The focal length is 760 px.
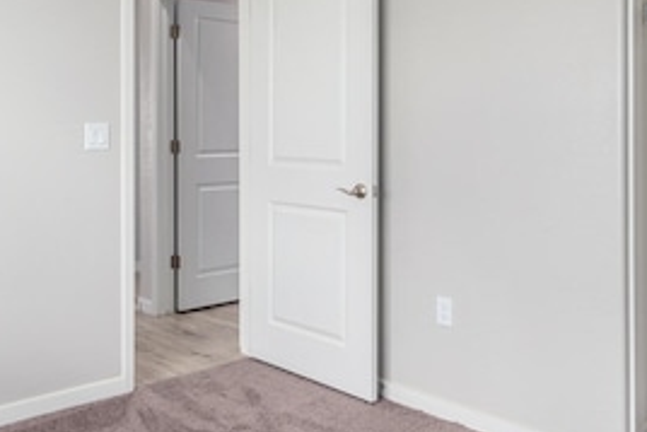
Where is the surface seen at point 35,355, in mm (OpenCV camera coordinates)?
(-1170, 571, 3005)

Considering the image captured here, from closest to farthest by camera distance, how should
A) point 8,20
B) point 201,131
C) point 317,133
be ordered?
1. point 8,20
2. point 317,133
3. point 201,131

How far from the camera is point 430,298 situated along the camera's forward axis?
3.35 m

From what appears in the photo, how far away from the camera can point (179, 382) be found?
11.6 feet

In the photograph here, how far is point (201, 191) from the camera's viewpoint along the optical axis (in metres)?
4.75

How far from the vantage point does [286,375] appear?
3.73 meters

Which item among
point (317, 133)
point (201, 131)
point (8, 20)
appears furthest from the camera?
point (201, 131)

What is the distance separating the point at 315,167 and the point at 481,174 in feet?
2.44

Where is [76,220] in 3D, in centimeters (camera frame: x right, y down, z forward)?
(-104, 3, 308)

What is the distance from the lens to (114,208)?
322 cm

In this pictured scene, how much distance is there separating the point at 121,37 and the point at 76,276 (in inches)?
41.1

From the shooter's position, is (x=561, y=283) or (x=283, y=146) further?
(x=283, y=146)

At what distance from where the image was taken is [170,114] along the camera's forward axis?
4553 mm

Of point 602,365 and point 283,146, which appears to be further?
point 283,146

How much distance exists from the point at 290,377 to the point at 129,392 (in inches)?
30.1

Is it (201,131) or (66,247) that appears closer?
(66,247)

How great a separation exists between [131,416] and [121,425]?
0.34 feet

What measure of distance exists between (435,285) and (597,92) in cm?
100

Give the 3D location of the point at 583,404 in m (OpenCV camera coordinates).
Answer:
(0.85, 0.62, 2.95)

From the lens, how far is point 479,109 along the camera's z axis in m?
3.09

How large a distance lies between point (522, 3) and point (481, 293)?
3.65 feet

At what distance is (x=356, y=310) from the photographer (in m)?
3.42

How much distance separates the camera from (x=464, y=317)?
3.25 metres
